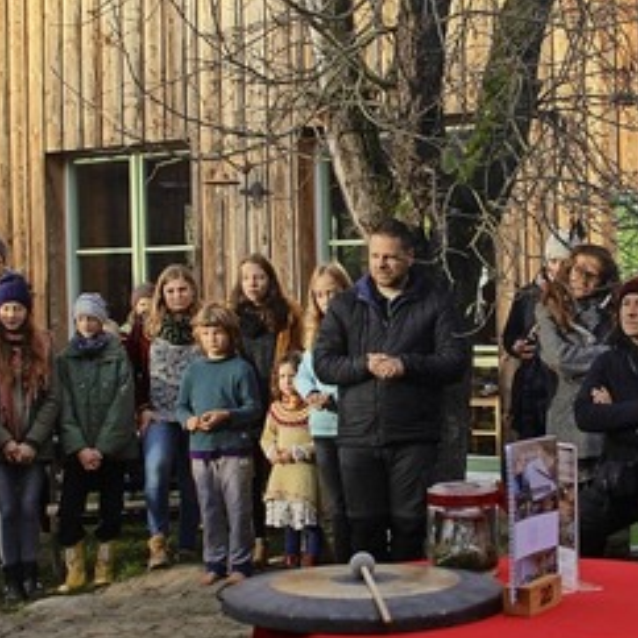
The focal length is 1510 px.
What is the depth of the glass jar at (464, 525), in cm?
396.7
